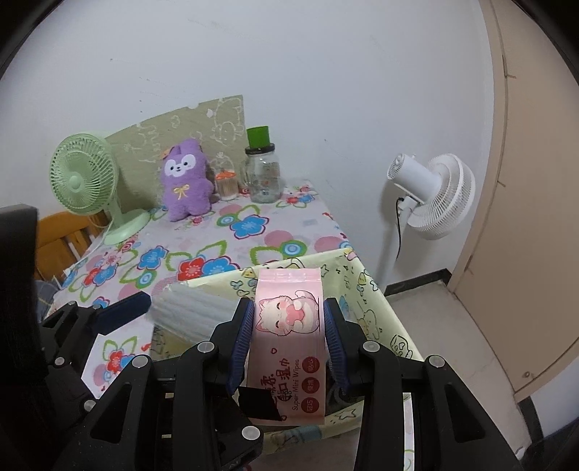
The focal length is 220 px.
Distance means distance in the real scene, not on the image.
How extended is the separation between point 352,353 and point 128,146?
2.454 ft

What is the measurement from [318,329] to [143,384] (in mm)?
87

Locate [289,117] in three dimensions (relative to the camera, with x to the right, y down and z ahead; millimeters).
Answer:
(5, -368, 553)

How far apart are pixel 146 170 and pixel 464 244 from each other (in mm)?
1469

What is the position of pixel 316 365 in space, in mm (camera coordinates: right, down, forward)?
(15, 59, 101)

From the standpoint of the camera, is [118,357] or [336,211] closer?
[118,357]

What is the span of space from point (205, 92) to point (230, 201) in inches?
12.86

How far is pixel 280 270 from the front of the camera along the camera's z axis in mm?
138

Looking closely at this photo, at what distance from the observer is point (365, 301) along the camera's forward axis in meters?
0.184

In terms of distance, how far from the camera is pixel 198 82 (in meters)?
0.446

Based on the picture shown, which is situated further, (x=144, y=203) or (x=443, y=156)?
(x=144, y=203)

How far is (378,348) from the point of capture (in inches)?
2.95

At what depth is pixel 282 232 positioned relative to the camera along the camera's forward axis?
0.432 meters

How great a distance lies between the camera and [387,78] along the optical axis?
0.492m

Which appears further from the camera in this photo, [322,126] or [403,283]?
[403,283]

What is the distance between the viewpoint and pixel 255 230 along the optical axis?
1.465ft

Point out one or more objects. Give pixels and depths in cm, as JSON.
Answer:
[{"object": "mask pack", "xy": [195, 308], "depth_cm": 14.6}, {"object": "basket", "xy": [366, 301], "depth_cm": 18.4}]

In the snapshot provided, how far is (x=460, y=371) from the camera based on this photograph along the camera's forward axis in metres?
0.709
